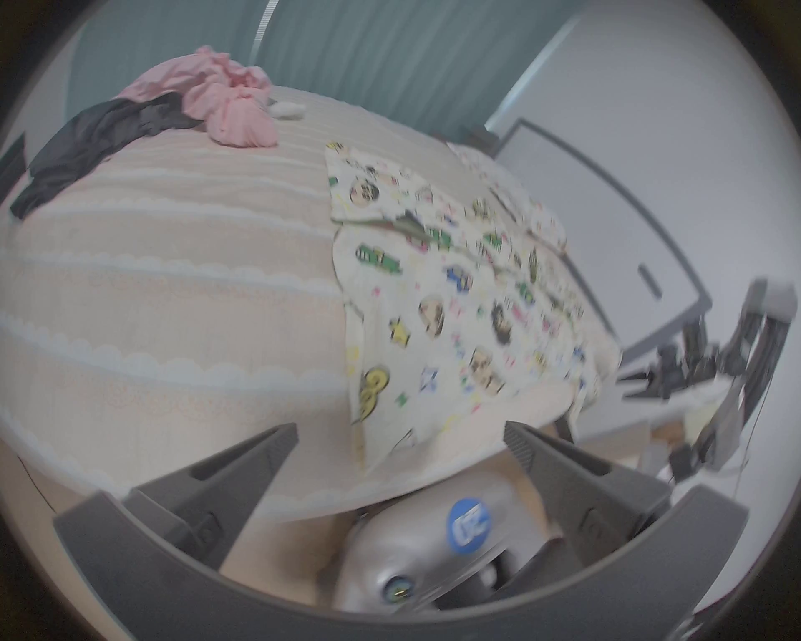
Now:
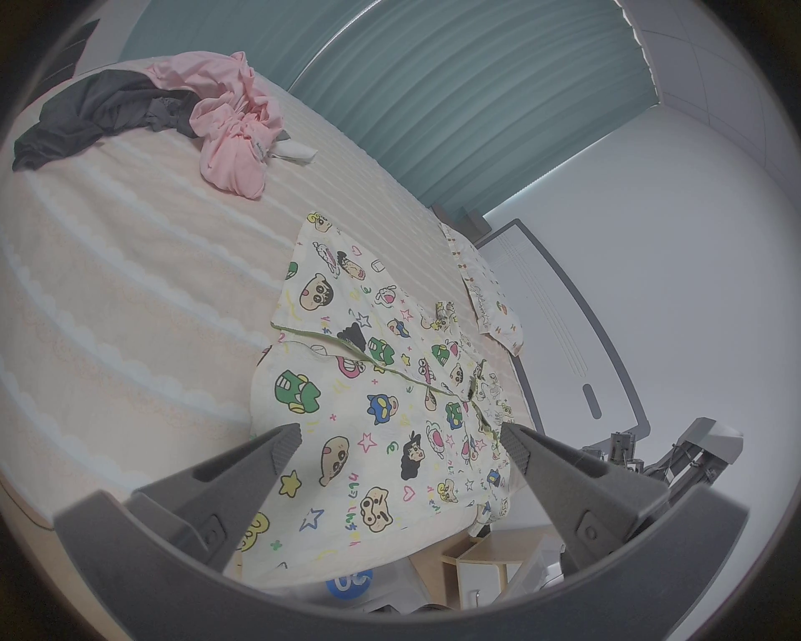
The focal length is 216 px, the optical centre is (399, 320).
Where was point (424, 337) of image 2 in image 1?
[472, 227]
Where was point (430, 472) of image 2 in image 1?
[522, 342]
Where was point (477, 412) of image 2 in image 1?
[545, 293]
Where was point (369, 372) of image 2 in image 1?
[435, 250]
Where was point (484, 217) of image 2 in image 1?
[487, 127]
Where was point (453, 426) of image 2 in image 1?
[528, 303]
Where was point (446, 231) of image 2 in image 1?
[455, 149]
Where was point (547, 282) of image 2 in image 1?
[573, 172]
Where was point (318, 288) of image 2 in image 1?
[363, 187]
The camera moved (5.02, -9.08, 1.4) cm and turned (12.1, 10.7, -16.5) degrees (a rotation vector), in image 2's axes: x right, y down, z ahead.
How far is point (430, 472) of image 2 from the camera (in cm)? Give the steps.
Same point in image 1: (522, 342)
Lens distortion: too large to triangulate
Estimated depth ≈ 26.9 cm
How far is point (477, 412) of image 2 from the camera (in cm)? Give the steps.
Same point in image 1: (545, 293)
Lens distortion: too large to triangulate
Estimated depth ≈ 43.8 cm
